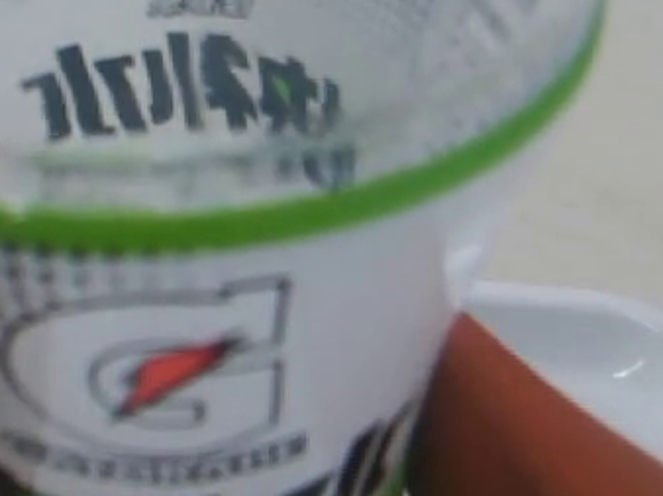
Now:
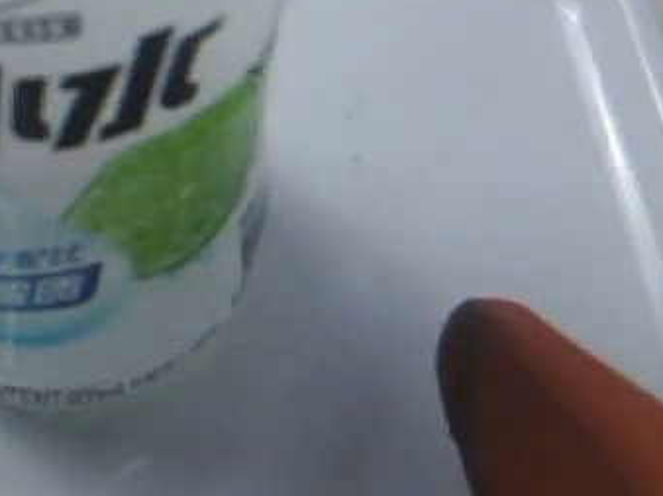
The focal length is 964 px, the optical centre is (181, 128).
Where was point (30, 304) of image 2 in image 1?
out of view
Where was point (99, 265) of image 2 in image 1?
out of view
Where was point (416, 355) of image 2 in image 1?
out of view
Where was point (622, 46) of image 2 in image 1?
out of view
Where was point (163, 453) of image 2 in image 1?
out of view
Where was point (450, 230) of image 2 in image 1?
out of view
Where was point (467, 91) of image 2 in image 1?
out of view
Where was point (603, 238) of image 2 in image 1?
out of view
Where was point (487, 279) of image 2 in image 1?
out of view
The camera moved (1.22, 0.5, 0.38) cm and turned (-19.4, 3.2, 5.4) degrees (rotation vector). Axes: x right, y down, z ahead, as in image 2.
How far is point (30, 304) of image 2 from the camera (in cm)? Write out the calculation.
In image 1: out of view, so can't triangulate
Estimated depth ~ 12.8 cm
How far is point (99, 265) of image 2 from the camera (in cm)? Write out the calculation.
In image 1: out of view, so can't triangulate
Estimated depth ~ 12.2 cm
